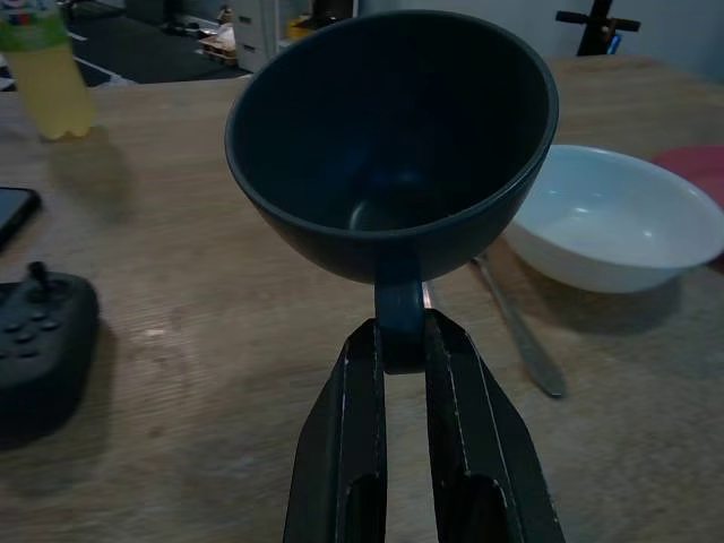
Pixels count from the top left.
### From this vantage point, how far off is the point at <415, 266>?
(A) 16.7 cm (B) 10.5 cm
B

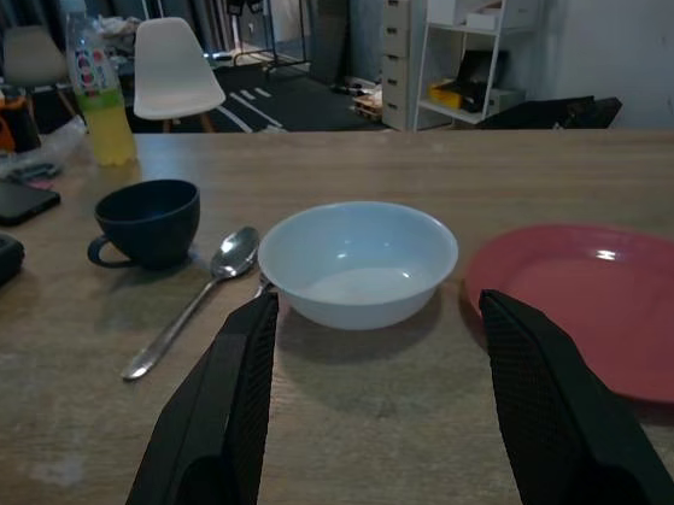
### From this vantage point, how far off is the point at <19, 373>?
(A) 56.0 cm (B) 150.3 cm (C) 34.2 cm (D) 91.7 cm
C

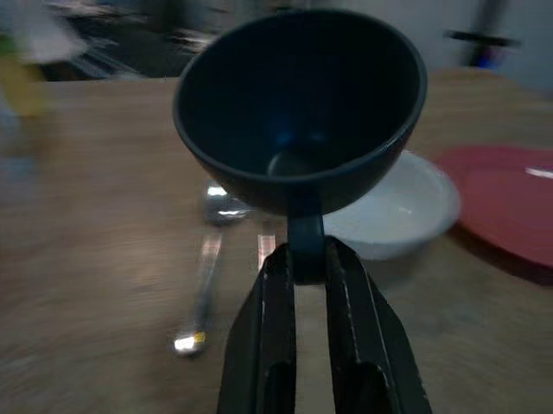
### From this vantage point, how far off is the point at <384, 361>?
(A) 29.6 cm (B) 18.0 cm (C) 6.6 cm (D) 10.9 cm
C

